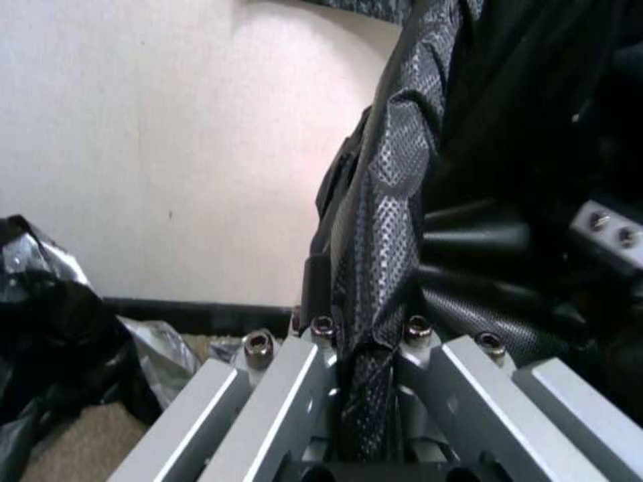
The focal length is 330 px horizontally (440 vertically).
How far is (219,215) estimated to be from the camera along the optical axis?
17.32 inches

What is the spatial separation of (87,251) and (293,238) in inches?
10.78

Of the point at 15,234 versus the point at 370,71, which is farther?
the point at 370,71

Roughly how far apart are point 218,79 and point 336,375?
331 millimetres

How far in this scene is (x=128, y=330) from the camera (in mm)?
344

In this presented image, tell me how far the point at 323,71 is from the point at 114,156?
25.4cm

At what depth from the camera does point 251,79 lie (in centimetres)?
36.9

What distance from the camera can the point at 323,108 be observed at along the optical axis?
39.9cm

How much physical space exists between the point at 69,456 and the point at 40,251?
0.199 metres

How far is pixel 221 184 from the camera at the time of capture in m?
0.420

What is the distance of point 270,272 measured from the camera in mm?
500

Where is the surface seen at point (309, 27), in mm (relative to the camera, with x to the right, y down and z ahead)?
(-14, -174, 355)

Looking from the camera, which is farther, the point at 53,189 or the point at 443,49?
the point at 53,189

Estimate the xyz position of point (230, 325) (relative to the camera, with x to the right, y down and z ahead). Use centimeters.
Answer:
(-14.7, 10.2, 52.5)

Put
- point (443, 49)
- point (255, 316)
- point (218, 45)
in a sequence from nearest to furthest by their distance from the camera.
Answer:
point (443, 49), point (218, 45), point (255, 316)

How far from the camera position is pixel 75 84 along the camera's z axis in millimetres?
339

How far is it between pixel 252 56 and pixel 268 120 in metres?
0.057

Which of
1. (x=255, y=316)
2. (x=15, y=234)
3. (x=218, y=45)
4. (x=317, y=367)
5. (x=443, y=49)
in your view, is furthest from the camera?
(x=255, y=316)

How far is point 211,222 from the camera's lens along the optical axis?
44.2cm

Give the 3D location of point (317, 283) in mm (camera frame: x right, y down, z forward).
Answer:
(-2, 12, 122)

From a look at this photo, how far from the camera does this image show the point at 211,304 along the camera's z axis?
50.6 cm

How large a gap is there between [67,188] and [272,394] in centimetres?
43.1

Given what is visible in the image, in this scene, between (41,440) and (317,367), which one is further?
(41,440)
